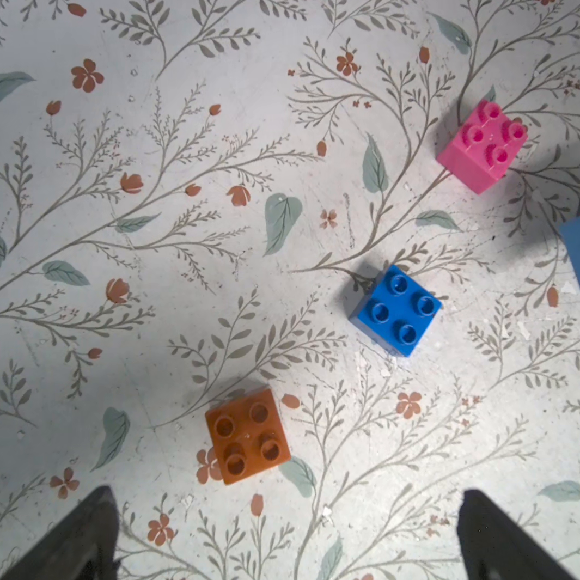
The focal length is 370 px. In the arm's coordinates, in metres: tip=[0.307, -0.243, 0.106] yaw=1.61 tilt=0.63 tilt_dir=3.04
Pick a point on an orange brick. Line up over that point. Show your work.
Orange brick: pixel (246, 429)
Spot straight below the gripper: (283, 447)
Gap right in the image ≈ -0.017 m
Gap up in the image ≈ 0.008 m
Image right, in the arm's axes = (cos(yaw), sin(yaw)) = (cos(1.61), sin(1.61)) = (-0.039, 0.999)
Image up, in the arm's axes = (-sin(yaw), cos(yaw)) = (-0.999, -0.039)
Move = gap right × image right + gap up × image up = -0.017 × (-0.039, 0.999) + 0.008 × (-0.999, -0.039) = (-0.007, -0.017) m
Target = tip + move = (0.307, -0.243) + (-0.007, -0.017) = (0.300, -0.260) m
Distance to move = √((-0.007)² + (-0.017)²) = 0.018 m
Lined up to begin with (within 0.02 m)? 0.018 < 0.02, so yes
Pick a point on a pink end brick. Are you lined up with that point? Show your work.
Pink end brick: pixel (478, 154)
Spot straight below the gripper: (283, 447)
Gap right in the image ≈ 0.101 m
Gap up in the image ≈ 0.136 m
Image right, in the arm's axes = (cos(yaw), sin(yaw)) = (cos(1.61), sin(1.61)) = (-0.039, 0.999)
Image up, in the arm's axes = (-sin(yaw), cos(yaw)) = (-0.999, -0.039)
Move = gap right × image right + gap up × image up = 0.101 × (-0.039, 0.999) + 0.136 × (-0.999, -0.039) = (-0.140, 0.096) m
Target = tip + move = (0.307, -0.243) + (-0.140, 0.096) = (0.167, -0.147) m
Distance to move = √((-0.140)² + 0.096²) = 0.170 m
Lined up (within 0.02 m)? 0.170 ≥ 0.02, so no
